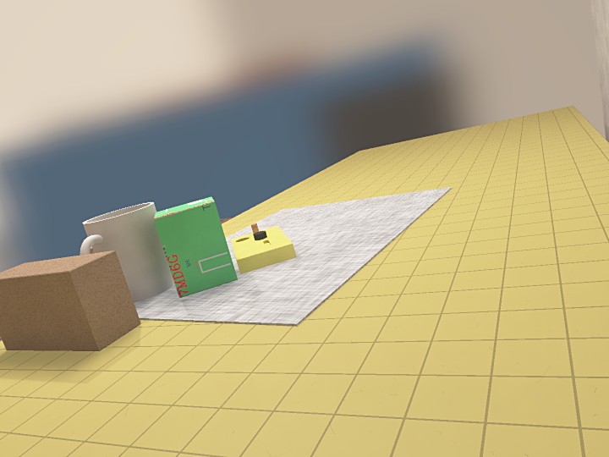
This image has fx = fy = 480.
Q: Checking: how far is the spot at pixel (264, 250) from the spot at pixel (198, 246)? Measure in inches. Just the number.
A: 3.2
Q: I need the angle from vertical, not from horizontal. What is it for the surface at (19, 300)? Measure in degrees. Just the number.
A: 0
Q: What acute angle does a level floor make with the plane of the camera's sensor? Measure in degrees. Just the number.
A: 78
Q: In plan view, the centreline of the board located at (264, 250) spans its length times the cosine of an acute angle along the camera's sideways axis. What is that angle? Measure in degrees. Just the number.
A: 78
